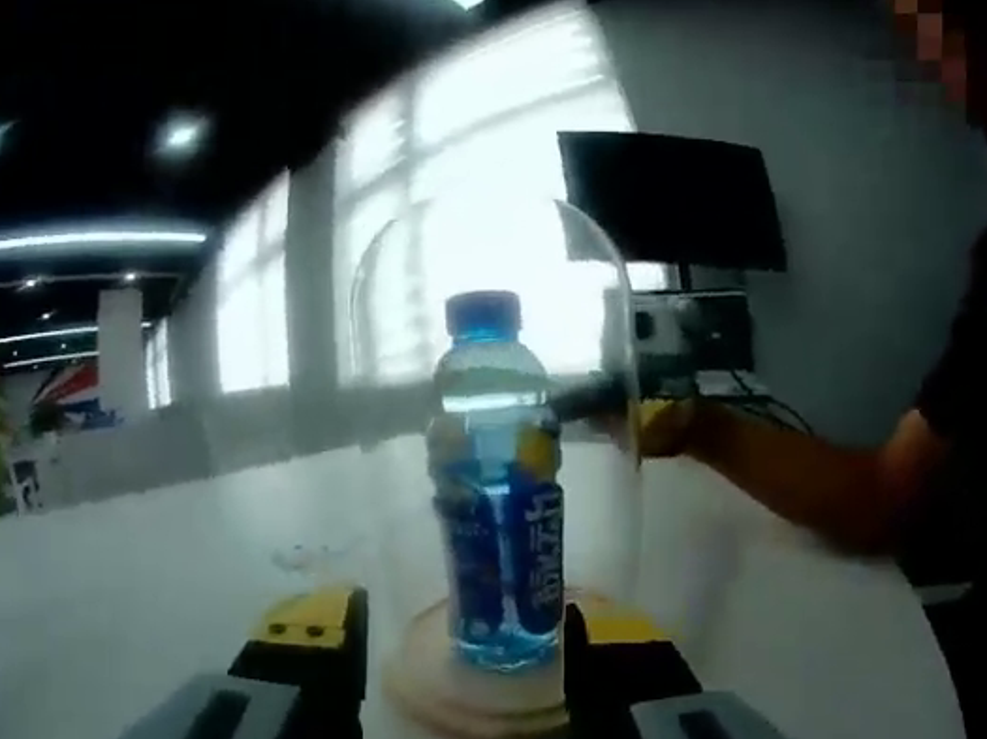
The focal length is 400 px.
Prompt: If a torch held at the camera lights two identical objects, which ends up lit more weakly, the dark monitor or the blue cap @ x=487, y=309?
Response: The dark monitor.

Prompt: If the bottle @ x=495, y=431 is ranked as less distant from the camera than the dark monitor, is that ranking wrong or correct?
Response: Correct.

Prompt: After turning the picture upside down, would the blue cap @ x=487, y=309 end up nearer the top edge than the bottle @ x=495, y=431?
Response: No.

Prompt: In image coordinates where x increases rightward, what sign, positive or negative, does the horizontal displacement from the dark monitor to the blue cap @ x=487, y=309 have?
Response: Negative.

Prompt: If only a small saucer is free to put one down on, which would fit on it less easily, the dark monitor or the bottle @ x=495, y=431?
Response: The dark monitor.

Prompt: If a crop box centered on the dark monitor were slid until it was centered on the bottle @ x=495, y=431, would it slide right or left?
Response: Left.

